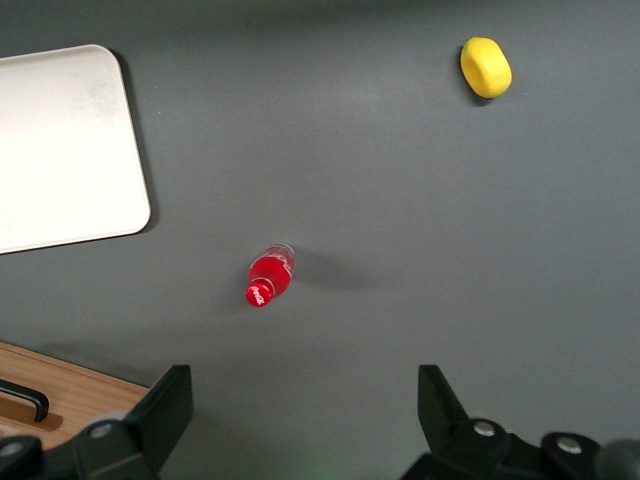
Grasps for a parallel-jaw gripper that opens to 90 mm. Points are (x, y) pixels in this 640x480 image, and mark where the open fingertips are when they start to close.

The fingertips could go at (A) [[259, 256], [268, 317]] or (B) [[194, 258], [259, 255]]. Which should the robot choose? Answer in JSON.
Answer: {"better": "A", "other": "misses"}

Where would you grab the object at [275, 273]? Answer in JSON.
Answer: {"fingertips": [[229, 283], [294, 281]]}

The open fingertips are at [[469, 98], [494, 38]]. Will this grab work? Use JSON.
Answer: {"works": true}

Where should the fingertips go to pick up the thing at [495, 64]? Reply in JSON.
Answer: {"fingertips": [[454, 81], [511, 56]]}

